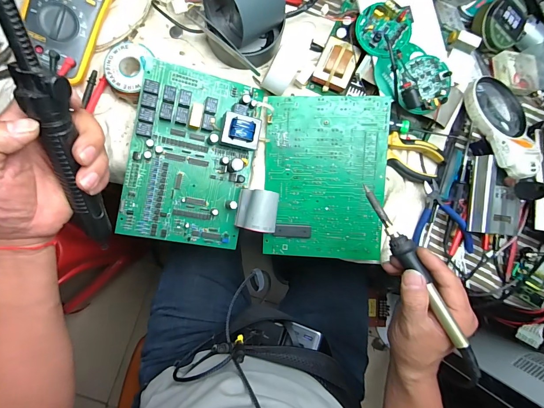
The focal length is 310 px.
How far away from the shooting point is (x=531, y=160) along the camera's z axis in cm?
40.6

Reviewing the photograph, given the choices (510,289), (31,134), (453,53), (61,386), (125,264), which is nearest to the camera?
(31,134)

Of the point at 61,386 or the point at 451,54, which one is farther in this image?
the point at 451,54

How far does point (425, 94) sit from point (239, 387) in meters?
0.43

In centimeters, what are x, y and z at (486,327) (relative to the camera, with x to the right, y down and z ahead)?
(50.7, 29.5, 77.3)

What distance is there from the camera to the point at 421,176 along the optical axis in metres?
0.44

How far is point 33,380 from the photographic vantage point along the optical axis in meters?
0.28

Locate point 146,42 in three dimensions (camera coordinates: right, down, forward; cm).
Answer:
(-18.0, -23.0, 42.8)

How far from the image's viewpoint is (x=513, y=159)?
1.332 ft

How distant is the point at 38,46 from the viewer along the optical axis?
0.37 metres

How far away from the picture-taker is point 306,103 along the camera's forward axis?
0.42m

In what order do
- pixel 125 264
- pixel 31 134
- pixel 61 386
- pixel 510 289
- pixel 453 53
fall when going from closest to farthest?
1. pixel 31 134
2. pixel 61 386
3. pixel 453 53
4. pixel 510 289
5. pixel 125 264

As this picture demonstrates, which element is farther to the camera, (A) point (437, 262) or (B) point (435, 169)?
(B) point (435, 169)

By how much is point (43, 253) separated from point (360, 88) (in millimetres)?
427

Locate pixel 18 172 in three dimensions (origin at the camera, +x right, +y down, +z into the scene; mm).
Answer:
(-194, -24, 223)

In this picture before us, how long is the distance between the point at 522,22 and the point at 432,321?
42.9 centimetres

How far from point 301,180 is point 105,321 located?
0.94 meters

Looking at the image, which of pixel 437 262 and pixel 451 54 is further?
pixel 451 54

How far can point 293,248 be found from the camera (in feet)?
1.44

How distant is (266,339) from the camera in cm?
46.9

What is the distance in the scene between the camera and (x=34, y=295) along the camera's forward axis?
0.894ft

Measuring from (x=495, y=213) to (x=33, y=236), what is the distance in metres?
0.54
